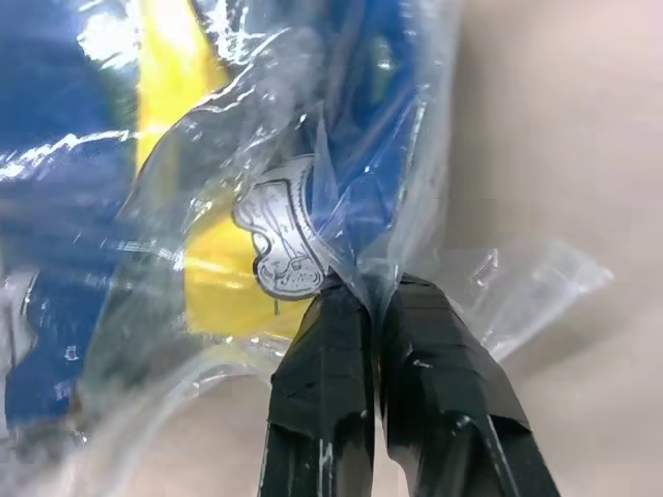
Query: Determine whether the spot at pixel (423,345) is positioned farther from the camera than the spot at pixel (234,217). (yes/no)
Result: No
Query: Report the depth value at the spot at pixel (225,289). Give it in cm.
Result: About 12cm
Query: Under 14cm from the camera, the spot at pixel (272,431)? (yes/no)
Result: Yes
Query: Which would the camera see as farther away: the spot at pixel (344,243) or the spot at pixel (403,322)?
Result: The spot at pixel (344,243)
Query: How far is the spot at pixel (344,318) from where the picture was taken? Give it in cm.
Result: About 7cm
